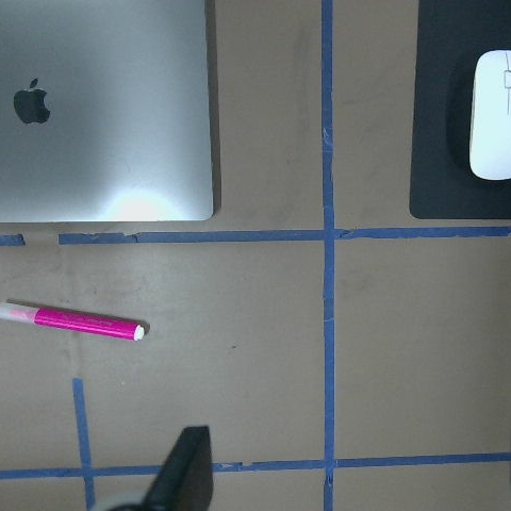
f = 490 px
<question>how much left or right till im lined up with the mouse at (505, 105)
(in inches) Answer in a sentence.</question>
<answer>The lateral move that lines the hand up with the mouse at (505, 105) is 5.6 in to the right.</answer>
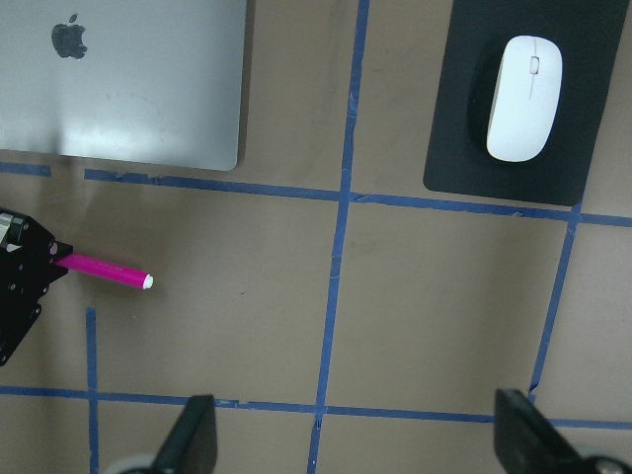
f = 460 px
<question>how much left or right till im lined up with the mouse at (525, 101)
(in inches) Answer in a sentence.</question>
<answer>The lateral move that lines the hand up with the mouse at (525, 101) is 6.8 in to the right.</answer>
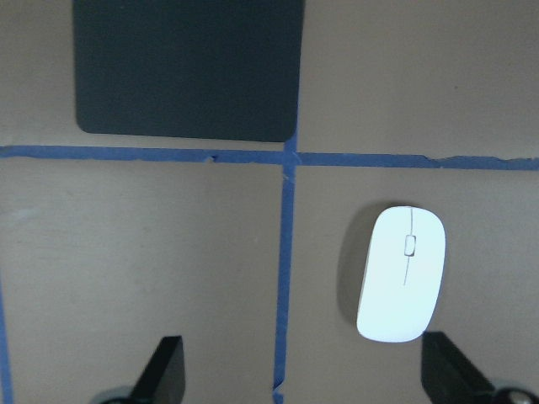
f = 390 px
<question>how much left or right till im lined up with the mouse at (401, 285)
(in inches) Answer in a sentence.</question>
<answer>The lateral move that lines the hand up with the mouse at (401, 285) is 3.3 in to the right.</answer>
